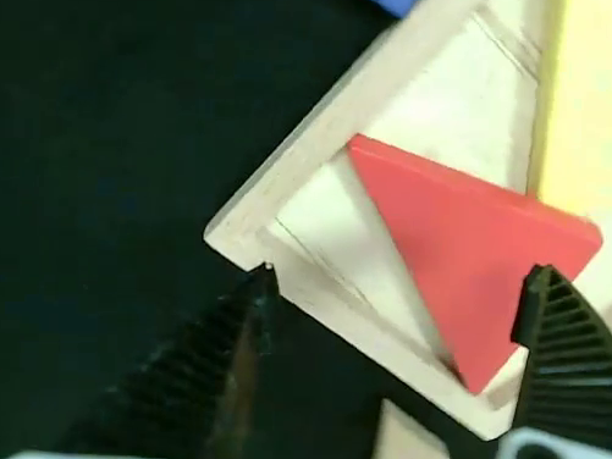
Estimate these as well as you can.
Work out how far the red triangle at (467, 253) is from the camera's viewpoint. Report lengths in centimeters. 15.5
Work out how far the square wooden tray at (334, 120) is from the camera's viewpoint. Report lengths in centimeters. 13.5
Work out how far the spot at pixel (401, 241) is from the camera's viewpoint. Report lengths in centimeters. 15.2
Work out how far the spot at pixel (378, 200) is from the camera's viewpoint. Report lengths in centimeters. 14.5
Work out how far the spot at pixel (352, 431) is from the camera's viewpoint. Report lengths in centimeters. 19.9
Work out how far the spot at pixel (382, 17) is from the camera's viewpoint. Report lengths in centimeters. 13.1
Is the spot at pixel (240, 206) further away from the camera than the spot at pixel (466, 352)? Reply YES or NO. NO
